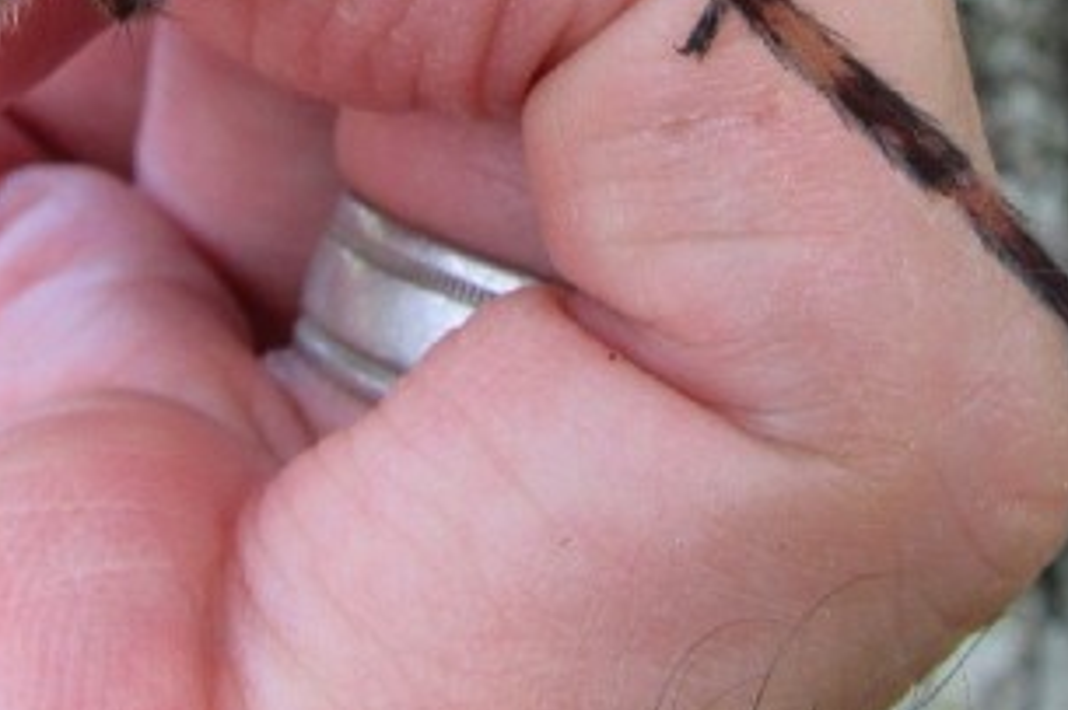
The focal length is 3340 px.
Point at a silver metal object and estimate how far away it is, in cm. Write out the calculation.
Pixel: (386, 295)
Opposite edges: (295, 337), (523, 271)
Size in the image = √((523 − 295)² + (337 − 271)²) = 237 px
Physical size ≈ 1.2 cm
Distance = focal length × physical size ÷ size in the image = 3340 × 1.2 ÷ 237 = 16.9 cm
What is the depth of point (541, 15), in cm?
15.6
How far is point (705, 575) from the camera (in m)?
0.146
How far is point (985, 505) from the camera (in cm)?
14.8
